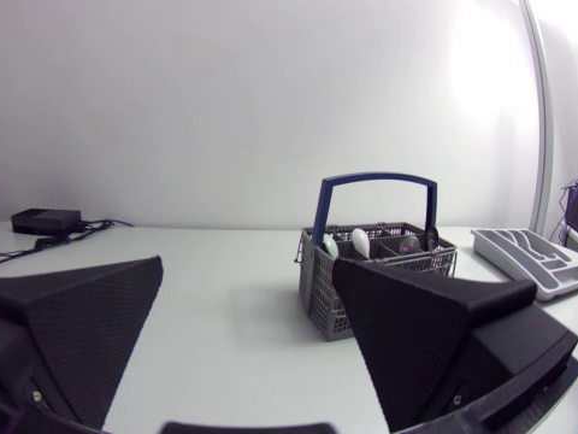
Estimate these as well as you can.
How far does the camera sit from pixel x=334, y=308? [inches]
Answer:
13 inches from the camera.
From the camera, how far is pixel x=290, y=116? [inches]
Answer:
Roughly 29 inches.
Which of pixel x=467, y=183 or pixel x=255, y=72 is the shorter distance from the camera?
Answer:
Looks like pixel x=255, y=72.
